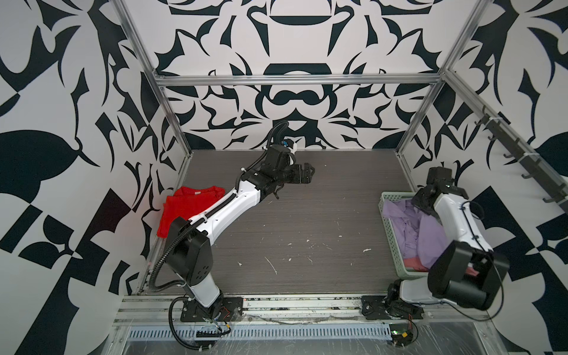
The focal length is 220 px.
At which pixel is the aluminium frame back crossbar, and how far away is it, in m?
(162, 81), 0.953 m
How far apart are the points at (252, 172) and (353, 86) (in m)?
0.669
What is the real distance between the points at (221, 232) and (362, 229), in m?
0.646
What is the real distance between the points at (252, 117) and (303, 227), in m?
0.592
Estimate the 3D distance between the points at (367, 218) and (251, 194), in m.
0.624
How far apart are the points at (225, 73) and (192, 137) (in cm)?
43.4
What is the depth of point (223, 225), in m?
0.502
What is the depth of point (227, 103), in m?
1.065
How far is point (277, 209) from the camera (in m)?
1.006
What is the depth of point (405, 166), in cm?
123.2
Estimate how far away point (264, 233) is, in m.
0.940
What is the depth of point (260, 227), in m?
0.948
